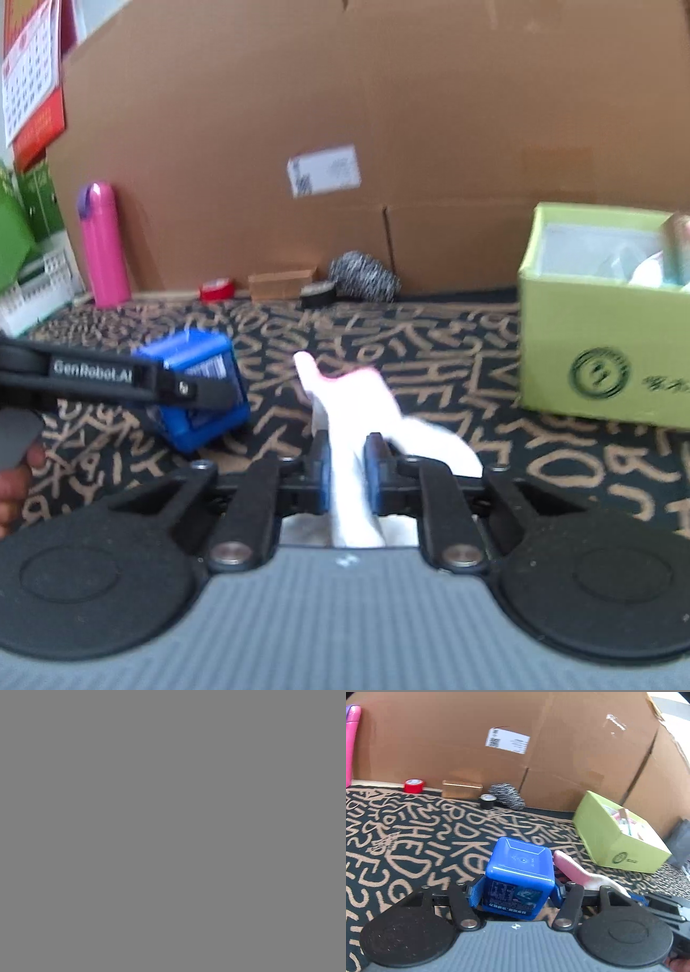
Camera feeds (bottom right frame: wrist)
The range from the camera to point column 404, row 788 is 25.7 cm.
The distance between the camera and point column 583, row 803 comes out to 35.7 cm.
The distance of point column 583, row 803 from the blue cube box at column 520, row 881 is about 31.8 cm.
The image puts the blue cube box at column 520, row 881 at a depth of 10.6 cm.
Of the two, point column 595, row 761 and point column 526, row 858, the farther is point column 595, row 761.
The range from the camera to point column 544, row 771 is 33.1 cm.
